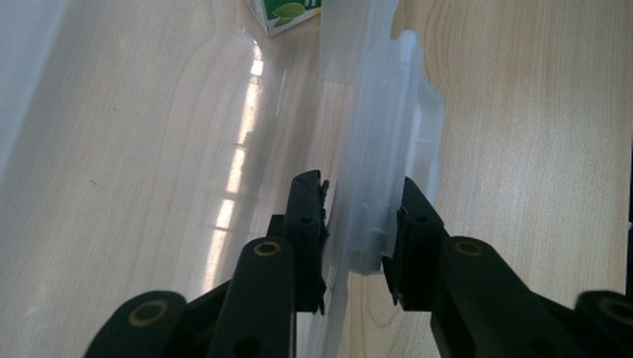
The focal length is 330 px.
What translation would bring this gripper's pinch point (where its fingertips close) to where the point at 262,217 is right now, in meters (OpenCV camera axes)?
(-0.039, 0.013, 0.061)

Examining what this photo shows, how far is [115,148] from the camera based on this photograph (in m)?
0.178

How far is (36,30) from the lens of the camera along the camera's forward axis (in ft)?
0.612

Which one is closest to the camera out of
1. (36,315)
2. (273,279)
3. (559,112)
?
(273,279)

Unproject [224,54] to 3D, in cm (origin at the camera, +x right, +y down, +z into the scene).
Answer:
(-5.3, -7.2, 18.7)

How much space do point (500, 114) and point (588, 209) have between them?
0.070m

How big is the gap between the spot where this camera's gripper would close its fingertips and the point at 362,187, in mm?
38

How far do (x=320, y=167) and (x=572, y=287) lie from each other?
0.488 ft

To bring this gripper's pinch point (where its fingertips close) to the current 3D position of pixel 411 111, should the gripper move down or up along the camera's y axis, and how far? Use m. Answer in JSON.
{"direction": "up", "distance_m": 0.024}

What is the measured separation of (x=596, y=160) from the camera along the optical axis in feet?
0.594

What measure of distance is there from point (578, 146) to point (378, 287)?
13.9cm

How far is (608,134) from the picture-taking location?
0.602 ft

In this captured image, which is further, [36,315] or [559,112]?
[559,112]

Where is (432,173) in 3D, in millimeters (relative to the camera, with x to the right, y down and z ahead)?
(41, -2, 114)

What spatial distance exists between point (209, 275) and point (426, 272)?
12.8 cm

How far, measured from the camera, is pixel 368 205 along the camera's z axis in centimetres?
7.5

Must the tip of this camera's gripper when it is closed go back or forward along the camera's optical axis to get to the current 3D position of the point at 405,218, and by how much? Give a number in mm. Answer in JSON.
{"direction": "back", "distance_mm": 39}

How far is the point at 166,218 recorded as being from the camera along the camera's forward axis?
173 millimetres

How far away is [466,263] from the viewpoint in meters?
0.064

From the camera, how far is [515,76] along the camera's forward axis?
0.618 ft

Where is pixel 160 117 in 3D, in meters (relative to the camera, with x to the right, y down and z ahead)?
(-0.087, -0.035, 0.181)

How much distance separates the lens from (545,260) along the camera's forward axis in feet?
0.567

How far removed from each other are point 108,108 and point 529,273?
0.248 m

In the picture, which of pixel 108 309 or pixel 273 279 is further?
pixel 108 309

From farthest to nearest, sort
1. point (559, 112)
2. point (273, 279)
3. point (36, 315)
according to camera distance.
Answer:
point (559, 112)
point (36, 315)
point (273, 279)

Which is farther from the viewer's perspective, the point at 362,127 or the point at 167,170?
the point at 167,170

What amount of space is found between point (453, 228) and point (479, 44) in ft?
0.365
